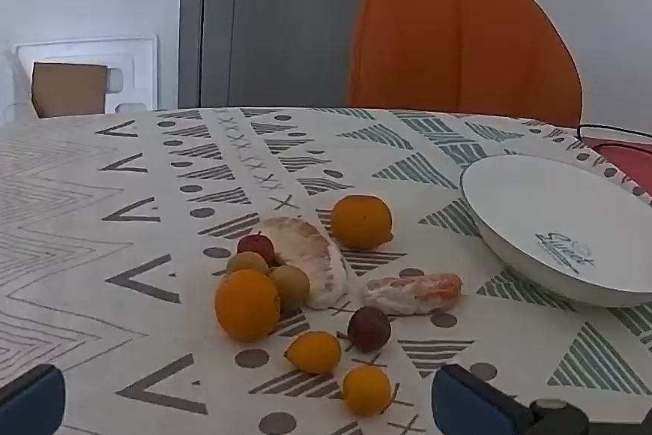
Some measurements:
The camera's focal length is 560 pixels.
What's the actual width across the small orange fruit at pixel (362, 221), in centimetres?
It's about 4.4 centimetres across.
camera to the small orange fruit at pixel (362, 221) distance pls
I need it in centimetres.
The camera is 37.6 centimetres from the small orange fruit at pixel (362, 221).
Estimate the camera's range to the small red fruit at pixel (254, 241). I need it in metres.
Its depth is about 0.355 metres.
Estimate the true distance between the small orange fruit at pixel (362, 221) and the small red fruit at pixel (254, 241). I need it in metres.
About 0.078 metres, straight-line.
